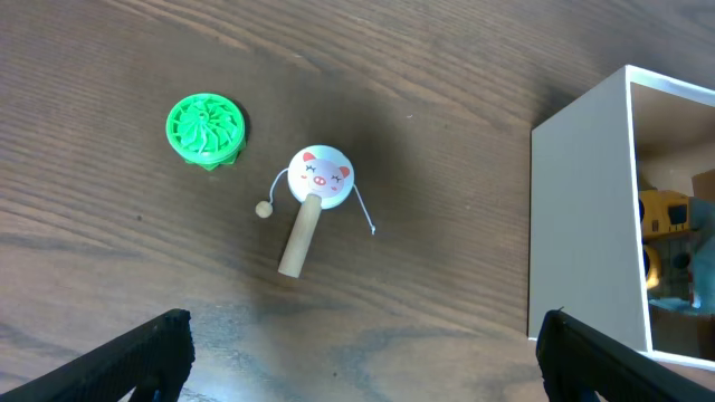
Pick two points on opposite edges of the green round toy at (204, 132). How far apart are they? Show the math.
Physical span: about 5.1 cm
Edges: (182, 156), (234, 103)
Span in pixels = sqrt((234 - 182)^2 + (156 - 103)^2) = 74 px
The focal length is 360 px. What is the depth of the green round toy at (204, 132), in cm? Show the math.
Depth = focal length * physical span / span in pixels = 360 * 5.1 / 74 = 24.8 cm
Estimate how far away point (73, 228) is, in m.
0.238
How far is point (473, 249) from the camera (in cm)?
29.3
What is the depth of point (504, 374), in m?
0.270
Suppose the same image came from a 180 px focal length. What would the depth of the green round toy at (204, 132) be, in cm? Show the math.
Depth = focal length * physical span / span in pixels = 180 * 5.1 / 74 = 12.4 cm
